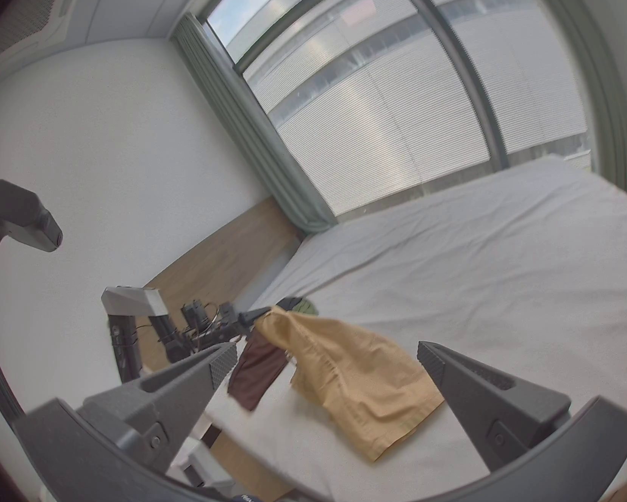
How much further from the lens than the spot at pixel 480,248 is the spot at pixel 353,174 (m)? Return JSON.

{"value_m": 0.88}

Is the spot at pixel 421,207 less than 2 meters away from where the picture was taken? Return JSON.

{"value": true}

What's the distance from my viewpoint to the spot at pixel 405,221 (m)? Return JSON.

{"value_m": 1.02}

